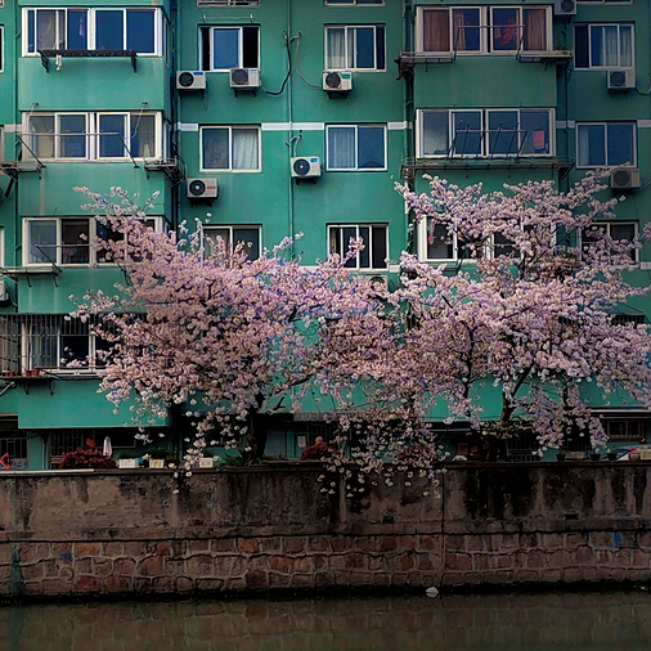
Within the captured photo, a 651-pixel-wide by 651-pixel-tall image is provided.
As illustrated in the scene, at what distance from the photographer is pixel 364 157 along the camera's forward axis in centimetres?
2884

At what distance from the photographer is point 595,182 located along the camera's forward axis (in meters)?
26.2

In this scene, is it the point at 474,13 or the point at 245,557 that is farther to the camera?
the point at 474,13

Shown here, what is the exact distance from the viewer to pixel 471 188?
24886 millimetres

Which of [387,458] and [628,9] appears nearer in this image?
[387,458]

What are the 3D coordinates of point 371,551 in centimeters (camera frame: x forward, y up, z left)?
(2143, -428, -87)

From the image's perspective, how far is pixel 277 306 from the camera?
2271 centimetres

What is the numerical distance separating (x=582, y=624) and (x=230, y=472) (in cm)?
694

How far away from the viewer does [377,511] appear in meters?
21.6

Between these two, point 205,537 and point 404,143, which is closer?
point 205,537

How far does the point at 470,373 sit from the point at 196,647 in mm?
7490

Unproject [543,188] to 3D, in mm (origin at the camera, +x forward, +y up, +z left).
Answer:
(25897, 3114, -4959)

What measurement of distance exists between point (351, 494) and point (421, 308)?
13.2 ft

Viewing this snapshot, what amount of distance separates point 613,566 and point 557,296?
5.29 metres

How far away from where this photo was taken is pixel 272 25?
29.0 meters

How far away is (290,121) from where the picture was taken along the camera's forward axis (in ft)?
94.3

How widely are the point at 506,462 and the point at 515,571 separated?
2091mm

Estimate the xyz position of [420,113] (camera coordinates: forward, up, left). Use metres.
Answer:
(27.60, 5.12, -2.29)

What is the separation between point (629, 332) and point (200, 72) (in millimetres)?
12717

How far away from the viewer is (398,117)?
28.9m

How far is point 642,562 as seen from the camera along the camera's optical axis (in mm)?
21696
